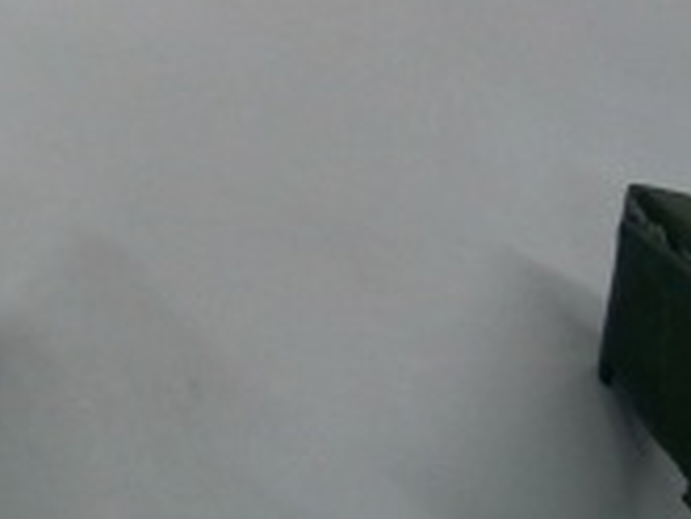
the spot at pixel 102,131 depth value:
4.9 in
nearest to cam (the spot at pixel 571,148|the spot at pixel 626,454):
The spot at pixel 626,454
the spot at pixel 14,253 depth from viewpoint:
4.5 in
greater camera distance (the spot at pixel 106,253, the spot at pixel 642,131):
The spot at pixel 642,131
